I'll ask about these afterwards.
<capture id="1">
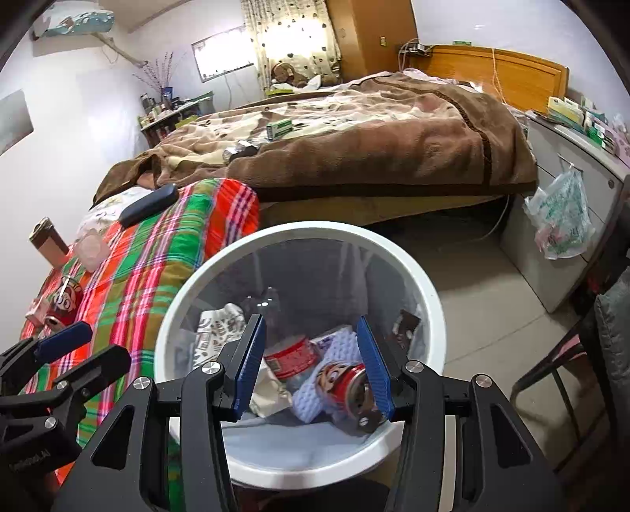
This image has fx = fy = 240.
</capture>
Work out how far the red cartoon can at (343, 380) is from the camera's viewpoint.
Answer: ~162 mm
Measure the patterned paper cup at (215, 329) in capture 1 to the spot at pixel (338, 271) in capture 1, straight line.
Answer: ~143 mm
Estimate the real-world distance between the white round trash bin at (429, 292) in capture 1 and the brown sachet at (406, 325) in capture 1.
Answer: ~33 mm
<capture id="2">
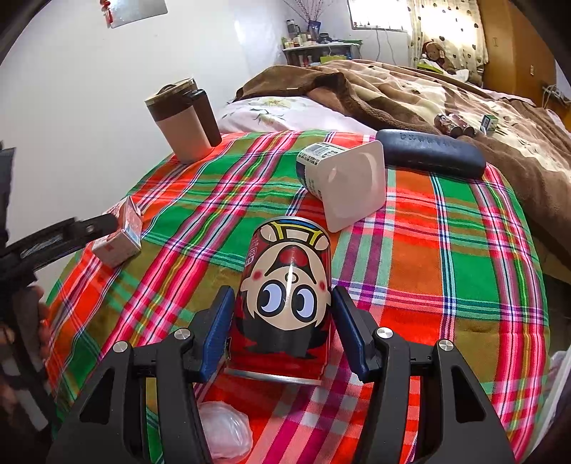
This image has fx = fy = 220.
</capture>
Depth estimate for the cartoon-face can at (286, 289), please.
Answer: ~97 mm
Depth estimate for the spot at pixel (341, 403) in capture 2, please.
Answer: ~89 mm
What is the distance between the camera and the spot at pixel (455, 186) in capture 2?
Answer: ~171 mm
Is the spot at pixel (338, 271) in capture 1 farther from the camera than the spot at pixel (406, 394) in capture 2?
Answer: yep
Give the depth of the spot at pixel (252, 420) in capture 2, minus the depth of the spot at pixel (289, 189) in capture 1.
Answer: -485 mm
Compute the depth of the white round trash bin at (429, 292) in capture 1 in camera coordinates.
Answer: ~165 mm
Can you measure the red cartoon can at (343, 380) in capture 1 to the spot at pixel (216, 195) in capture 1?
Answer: ~390 mm
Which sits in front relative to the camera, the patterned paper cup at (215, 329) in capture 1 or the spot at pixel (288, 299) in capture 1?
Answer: the patterned paper cup at (215, 329) in capture 1
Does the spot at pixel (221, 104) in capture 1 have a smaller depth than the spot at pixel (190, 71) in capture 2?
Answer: nope
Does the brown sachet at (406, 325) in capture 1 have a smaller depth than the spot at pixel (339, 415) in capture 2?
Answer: nope
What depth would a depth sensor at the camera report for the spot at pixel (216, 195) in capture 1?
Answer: ~423 mm
